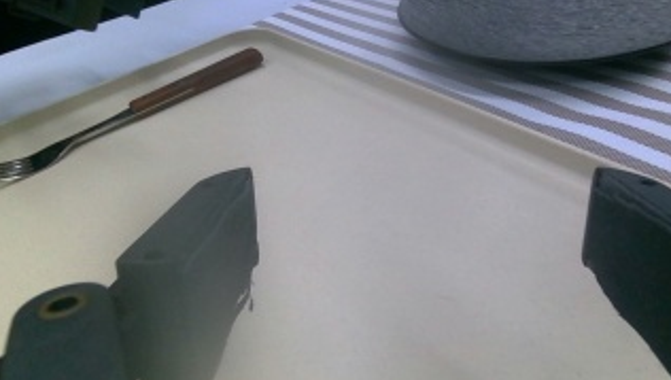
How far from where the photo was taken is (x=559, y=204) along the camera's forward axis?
0.19 metres

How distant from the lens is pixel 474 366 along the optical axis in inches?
5.76

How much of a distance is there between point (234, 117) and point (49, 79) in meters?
0.21

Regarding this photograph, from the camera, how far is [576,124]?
0.23 m

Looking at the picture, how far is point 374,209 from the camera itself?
209mm

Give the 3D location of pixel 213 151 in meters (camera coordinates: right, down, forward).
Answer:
(-0.069, -0.022, 0.270)

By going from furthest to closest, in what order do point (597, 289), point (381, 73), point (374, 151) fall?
point (381, 73), point (374, 151), point (597, 289)

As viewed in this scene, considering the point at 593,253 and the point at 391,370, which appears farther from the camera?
the point at 391,370

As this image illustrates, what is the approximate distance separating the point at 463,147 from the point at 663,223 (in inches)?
6.34

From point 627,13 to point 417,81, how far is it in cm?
15.6

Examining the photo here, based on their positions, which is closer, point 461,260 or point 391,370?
point 391,370

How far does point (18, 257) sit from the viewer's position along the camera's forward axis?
0.754ft

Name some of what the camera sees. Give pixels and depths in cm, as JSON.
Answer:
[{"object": "fork", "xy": [100, 130], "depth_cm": 30.7}]

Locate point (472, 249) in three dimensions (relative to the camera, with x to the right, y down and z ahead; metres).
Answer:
(0.055, 0.024, 0.181)

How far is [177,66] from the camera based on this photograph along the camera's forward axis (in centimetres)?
36.6

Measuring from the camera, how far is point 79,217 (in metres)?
0.24

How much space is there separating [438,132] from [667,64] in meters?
0.15

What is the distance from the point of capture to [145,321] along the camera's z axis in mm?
70
